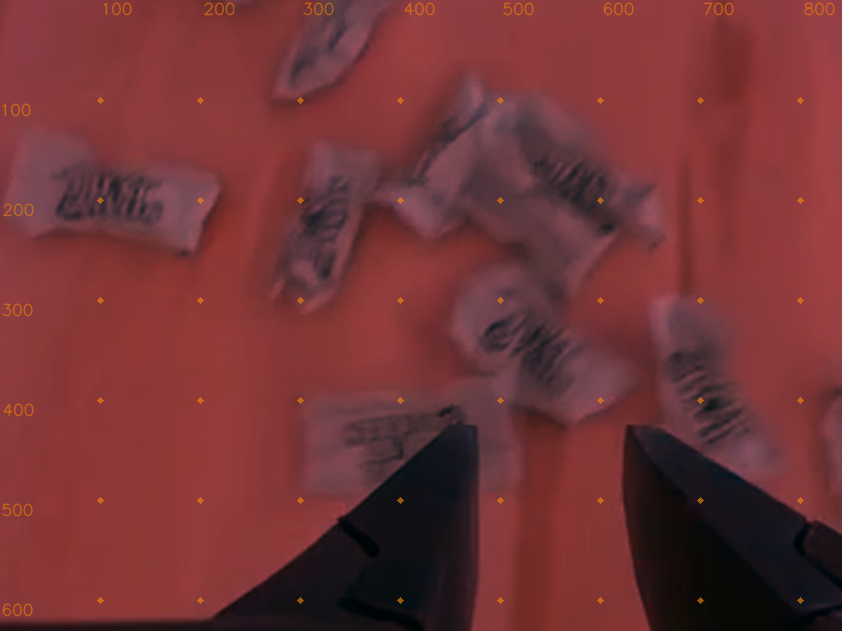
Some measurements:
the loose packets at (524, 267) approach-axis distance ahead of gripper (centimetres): 12.3
